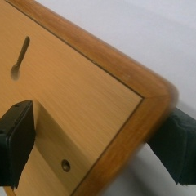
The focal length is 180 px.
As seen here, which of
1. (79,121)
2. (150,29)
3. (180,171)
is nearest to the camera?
(180,171)

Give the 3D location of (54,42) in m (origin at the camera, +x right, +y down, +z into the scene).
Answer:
(-0.026, -0.033, 0.104)

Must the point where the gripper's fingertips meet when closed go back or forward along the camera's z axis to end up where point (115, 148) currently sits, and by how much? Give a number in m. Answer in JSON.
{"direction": "back", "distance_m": 0.024}

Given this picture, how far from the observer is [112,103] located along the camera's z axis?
87 millimetres

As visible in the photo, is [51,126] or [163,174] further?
[163,174]

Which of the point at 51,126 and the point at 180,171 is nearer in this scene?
the point at 180,171

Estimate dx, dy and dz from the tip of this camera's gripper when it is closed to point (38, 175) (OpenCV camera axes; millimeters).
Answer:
(-33, 45, 1)

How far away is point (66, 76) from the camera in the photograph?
0.100 m

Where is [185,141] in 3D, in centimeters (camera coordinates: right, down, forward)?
(3.2, 1.7, 7.2)

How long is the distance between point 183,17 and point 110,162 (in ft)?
0.520

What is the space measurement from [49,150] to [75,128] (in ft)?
0.081

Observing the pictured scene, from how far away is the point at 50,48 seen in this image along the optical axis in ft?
0.347

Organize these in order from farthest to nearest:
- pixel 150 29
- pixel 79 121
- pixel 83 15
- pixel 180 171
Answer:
pixel 83 15 → pixel 150 29 → pixel 79 121 → pixel 180 171

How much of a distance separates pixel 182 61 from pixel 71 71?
106 millimetres

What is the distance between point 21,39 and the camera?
11.8cm

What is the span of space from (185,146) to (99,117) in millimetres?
39

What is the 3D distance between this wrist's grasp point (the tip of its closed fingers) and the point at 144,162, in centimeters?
5.9

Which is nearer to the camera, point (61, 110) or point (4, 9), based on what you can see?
point (61, 110)

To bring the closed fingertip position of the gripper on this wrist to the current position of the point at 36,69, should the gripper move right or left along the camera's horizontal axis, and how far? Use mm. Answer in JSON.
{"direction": "left", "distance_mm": 34}

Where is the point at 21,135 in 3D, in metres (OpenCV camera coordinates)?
(-0.033, 0.016, 0.073)

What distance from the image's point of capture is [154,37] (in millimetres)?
175

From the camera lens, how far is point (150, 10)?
19.1 cm

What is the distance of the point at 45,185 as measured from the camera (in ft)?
0.363

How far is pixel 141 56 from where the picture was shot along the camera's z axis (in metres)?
0.169

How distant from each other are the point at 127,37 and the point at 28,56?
0.346ft

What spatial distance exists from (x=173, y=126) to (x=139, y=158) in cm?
6.4

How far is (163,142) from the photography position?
85 millimetres
